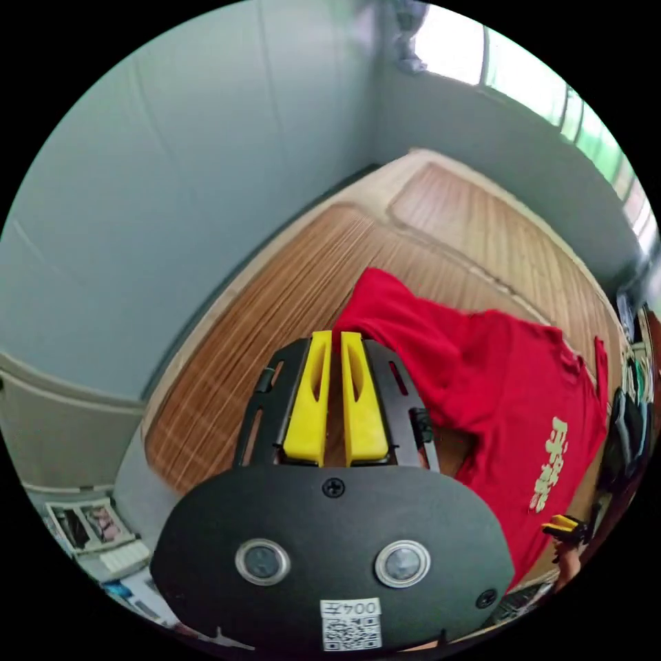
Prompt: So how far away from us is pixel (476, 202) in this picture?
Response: 48.5 centimetres

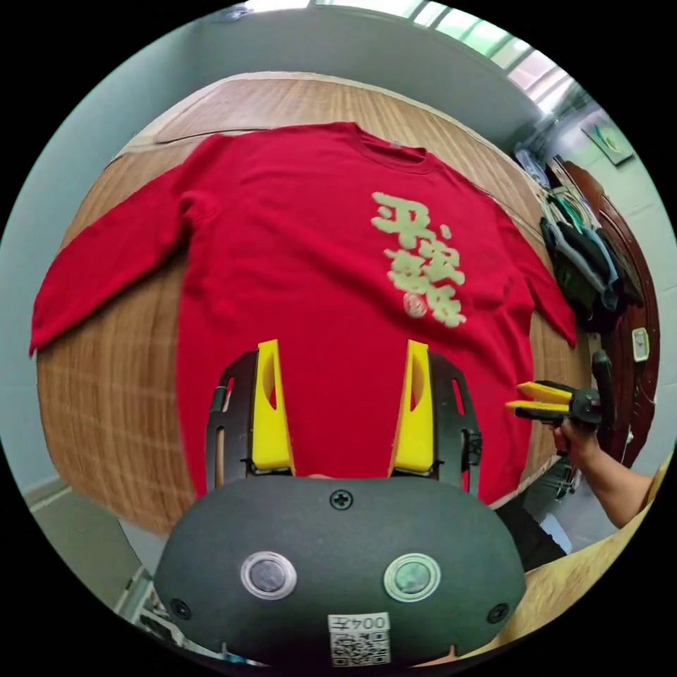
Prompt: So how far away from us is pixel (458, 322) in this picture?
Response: 24.0 centimetres

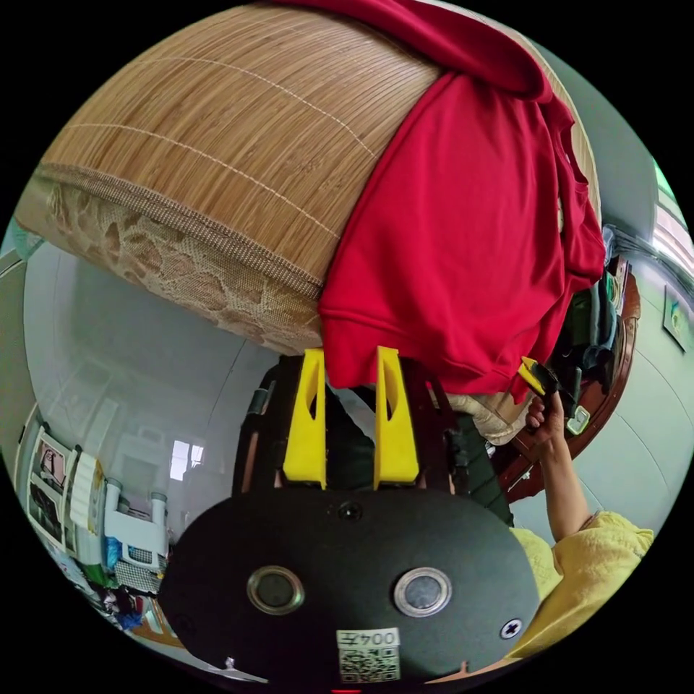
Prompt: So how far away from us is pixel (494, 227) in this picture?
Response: 16.1 centimetres

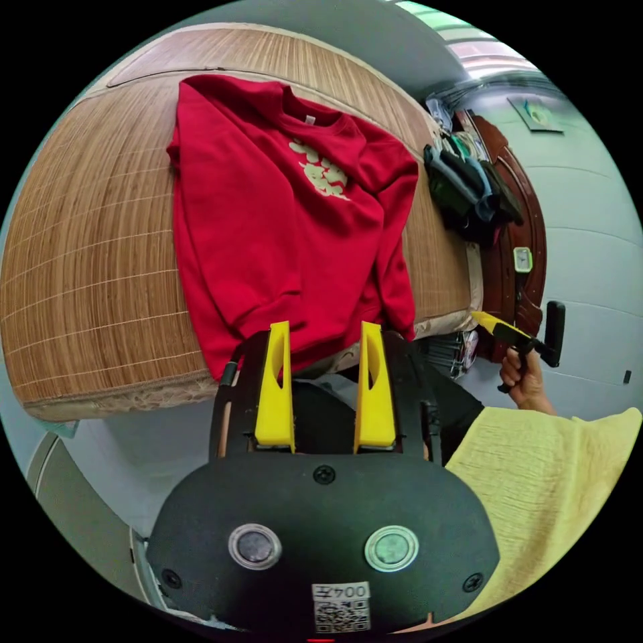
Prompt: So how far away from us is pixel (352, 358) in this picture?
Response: 46.6 centimetres

